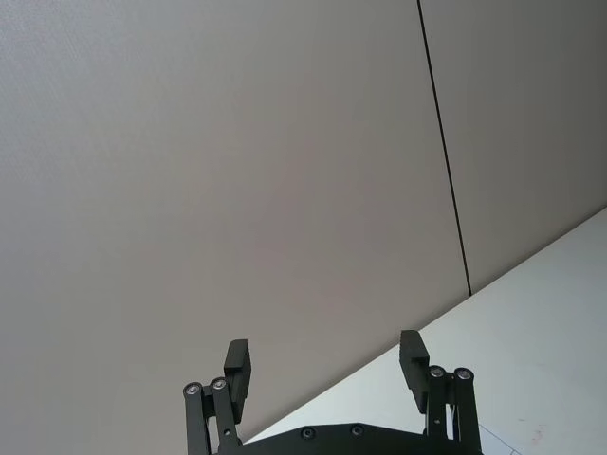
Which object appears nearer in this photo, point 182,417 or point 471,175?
point 182,417

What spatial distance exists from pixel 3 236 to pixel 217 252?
0.538 feet

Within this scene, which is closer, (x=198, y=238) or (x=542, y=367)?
(x=198, y=238)

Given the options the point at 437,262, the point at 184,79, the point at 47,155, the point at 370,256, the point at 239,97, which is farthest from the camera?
the point at 437,262

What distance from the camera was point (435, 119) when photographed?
0.443 m

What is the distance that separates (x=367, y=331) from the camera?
441 millimetres

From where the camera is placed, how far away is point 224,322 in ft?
1.199

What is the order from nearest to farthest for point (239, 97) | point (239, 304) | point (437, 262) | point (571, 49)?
point (239, 97) < point (239, 304) < point (437, 262) < point (571, 49)

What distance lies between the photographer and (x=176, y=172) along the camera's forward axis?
0.327 meters

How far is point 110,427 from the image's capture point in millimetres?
335

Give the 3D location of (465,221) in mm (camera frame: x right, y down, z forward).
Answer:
(209, -1, 486)

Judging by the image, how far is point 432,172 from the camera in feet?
1.479

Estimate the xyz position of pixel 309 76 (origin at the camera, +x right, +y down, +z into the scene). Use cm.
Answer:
(0.5, -14.4, 36.8)

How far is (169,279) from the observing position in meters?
0.337

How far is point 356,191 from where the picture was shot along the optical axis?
0.409 metres

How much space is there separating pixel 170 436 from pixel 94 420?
72mm

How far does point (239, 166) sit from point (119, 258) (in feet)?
0.433

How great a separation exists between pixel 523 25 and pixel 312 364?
50.3 cm

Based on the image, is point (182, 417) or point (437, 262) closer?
point (182, 417)

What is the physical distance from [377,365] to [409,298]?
90mm

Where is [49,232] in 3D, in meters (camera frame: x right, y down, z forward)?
(-0.202, 0.009, 0.292)

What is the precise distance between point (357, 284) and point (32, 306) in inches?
12.06

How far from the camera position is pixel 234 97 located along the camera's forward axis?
0.339 m
